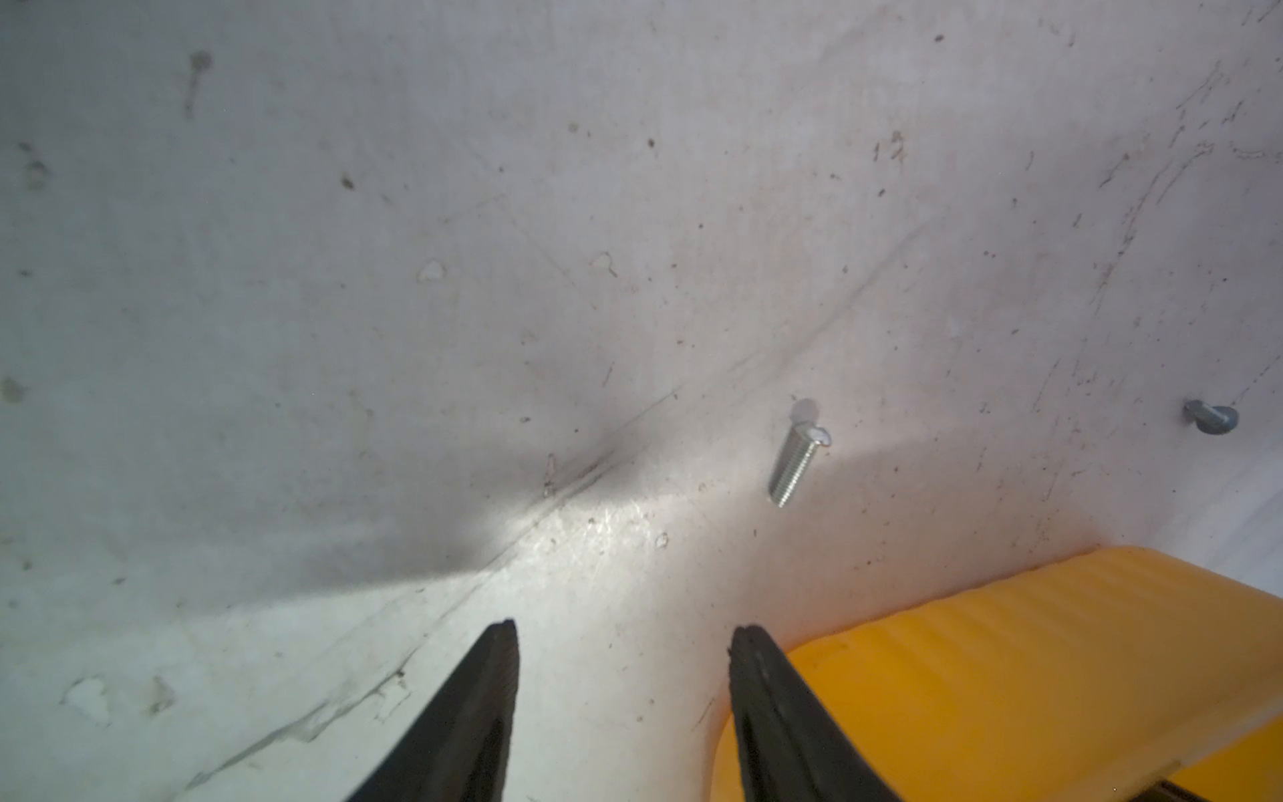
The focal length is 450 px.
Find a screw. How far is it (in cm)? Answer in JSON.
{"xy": [804, 438], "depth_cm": 12.1}
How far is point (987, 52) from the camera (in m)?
0.111
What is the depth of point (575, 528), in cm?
11.2
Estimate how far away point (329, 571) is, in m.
0.097
